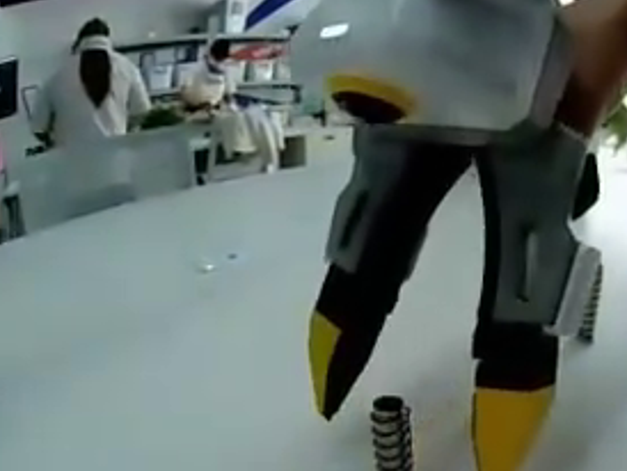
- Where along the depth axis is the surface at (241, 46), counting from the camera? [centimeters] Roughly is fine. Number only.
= 400
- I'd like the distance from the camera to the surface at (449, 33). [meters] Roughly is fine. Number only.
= 0.11
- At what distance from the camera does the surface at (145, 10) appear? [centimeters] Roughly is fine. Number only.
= 371
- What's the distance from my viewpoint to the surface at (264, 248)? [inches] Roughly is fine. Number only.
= 24
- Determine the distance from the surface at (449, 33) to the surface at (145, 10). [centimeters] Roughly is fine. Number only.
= 437
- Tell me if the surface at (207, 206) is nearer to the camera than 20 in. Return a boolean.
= false
